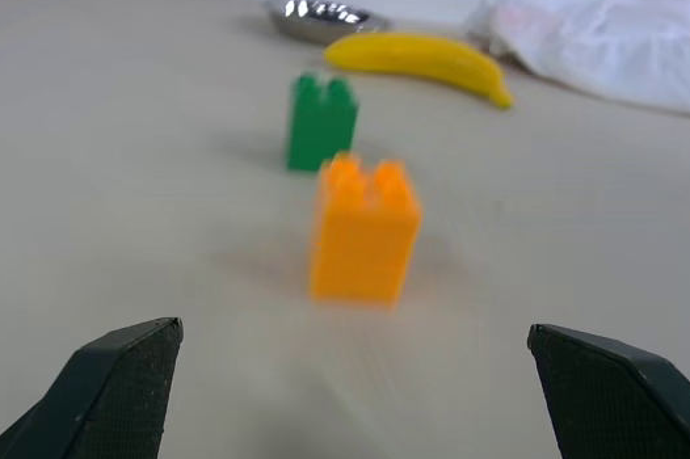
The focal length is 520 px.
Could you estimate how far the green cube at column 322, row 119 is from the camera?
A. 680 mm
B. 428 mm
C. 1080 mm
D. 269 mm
D
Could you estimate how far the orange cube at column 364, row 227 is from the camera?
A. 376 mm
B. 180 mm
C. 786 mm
B
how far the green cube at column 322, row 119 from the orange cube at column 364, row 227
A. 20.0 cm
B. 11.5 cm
B
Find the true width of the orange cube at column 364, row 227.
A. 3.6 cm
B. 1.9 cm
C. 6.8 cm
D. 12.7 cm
A
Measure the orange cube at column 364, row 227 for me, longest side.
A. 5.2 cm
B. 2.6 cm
A
